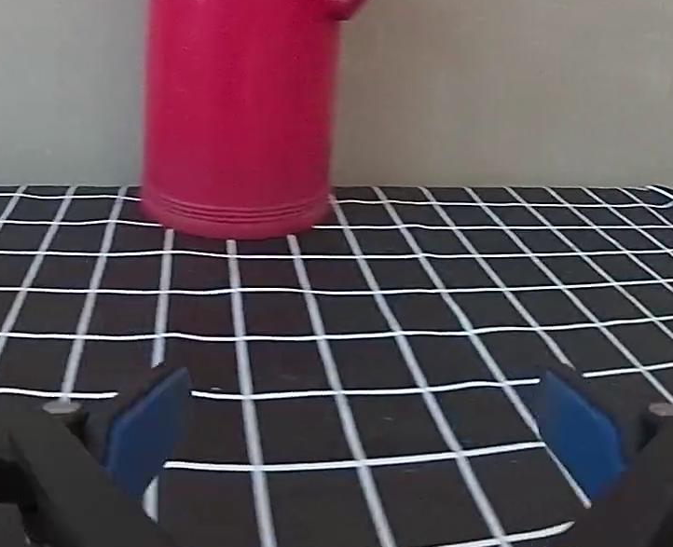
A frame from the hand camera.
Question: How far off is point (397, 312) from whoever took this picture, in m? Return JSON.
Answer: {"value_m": 0.362}

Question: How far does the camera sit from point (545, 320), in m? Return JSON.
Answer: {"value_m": 0.365}

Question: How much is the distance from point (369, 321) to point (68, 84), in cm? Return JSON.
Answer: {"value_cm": 30.8}

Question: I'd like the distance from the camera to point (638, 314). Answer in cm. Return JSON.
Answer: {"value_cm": 37.2}

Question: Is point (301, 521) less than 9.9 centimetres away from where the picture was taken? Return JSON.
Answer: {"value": false}

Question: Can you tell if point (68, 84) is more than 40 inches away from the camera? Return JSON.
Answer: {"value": false}

